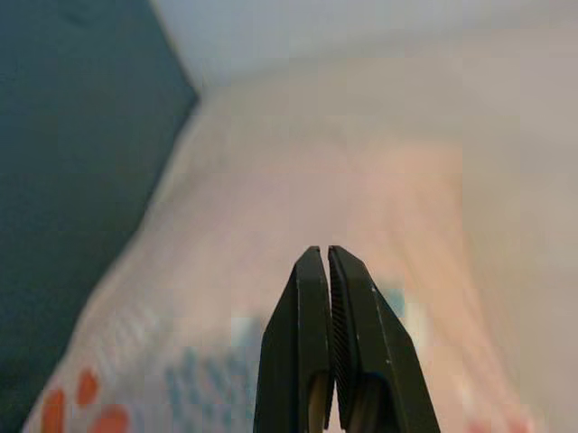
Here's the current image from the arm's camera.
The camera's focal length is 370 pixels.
Of pixel (382, 193) and pixel (54, 236), the camera is closer to pixel (382, 193).
The extra depth of pixel (64, 291) over pixel (106, 419) is 17.4 centimetres.
Ranking pixel (445, 290) and pixel (116, 231) by depth, the farther comes out as pixel (116, 231).
The real-world distance between pixel (445, 290) and pixel (64, 291) is approximately 37.7 centimetres.
